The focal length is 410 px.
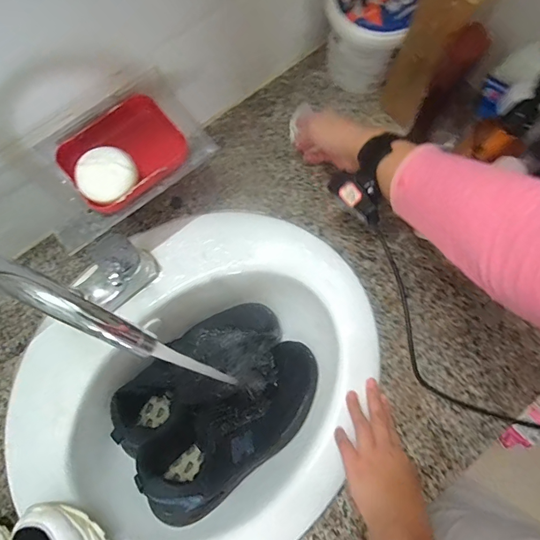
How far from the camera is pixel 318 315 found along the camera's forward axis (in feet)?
1.901

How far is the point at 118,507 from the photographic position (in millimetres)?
512

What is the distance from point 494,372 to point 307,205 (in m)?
0.340

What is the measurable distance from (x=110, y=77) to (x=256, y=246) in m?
0.269

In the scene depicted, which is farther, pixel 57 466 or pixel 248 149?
pixel 248 149

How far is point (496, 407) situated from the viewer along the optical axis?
0.528 m

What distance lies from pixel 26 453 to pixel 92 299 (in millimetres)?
212

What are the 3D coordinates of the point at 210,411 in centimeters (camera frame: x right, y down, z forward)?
(-7.7, 18.2, 52.0)

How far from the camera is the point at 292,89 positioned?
65.4 cm

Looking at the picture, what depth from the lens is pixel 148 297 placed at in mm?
553

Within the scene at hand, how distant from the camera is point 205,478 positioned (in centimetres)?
47.9

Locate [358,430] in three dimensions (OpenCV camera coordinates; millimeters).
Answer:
(102, 185, 468)

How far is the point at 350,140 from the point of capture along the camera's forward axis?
19.08 inches

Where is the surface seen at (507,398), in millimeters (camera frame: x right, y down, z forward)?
(307, 167, 525)

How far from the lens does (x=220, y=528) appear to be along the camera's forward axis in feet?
1.739

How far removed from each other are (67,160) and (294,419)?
0.424m

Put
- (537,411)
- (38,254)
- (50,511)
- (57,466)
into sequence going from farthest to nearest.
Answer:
(537,411) → (38,254) → (57,466) → (50,511)

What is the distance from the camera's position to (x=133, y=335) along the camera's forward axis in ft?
1.093

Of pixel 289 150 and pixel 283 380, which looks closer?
pixel 283 380

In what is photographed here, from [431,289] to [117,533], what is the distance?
0.511 meters

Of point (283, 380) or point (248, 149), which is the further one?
point (248, 149)

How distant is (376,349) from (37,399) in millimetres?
442

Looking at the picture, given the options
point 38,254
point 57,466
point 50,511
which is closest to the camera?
point 50,511
